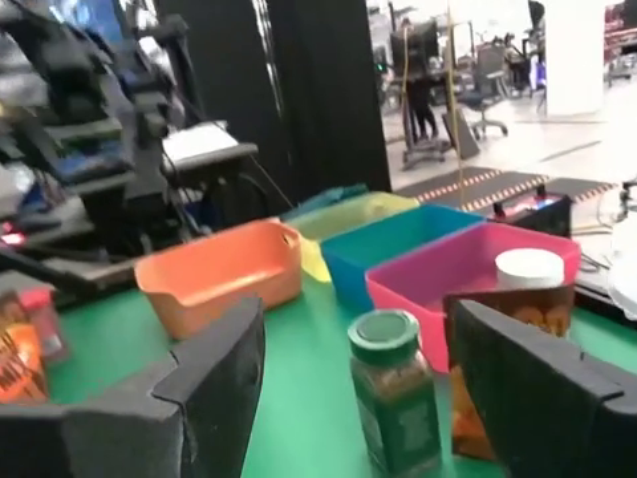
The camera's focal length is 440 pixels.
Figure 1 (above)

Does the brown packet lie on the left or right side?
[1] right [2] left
1

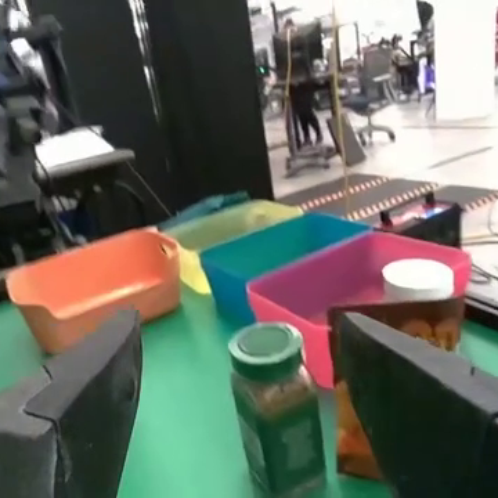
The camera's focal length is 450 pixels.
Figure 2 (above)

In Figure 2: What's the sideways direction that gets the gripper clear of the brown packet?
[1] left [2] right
1

